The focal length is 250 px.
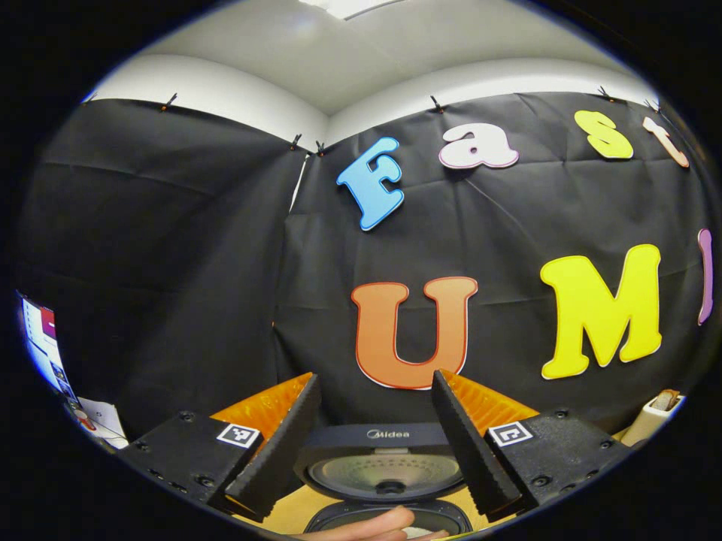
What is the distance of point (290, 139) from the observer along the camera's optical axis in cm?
91.5

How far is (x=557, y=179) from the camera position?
1.219 ft

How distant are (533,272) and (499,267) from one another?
7.6 centimetres

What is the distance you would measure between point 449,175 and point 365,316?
0.467 metres

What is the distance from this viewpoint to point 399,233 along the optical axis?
598mm

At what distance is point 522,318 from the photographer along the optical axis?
15.05 inches

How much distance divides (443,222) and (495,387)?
44.3 centimetres

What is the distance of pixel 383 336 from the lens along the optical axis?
523 mm

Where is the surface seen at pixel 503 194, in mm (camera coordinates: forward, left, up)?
(454, -326, 204)

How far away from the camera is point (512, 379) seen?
0.357 metres

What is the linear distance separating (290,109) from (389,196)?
4.081 ft

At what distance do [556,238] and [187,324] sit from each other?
0.937 m

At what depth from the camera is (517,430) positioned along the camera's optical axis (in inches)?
2.29

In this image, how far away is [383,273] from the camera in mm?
584

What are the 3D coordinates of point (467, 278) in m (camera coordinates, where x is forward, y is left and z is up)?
(0.469, -0.225, -0.019)

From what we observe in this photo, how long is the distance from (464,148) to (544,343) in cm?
58.5

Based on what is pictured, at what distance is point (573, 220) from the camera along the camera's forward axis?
13.42 inches

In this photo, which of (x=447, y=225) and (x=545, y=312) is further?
(x=447, y=225)

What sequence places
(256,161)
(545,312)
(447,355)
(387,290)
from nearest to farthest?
(545,312) → (447,355) → (387,290) → (256,161)

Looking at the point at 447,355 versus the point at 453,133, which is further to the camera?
the point at 453,133

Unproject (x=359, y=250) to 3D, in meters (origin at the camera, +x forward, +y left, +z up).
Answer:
(0.652, 0.006, 0.062)

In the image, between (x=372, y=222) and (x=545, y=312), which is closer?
(x=545, y=312)

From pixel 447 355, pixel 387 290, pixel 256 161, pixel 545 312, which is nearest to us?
pixel 545 312
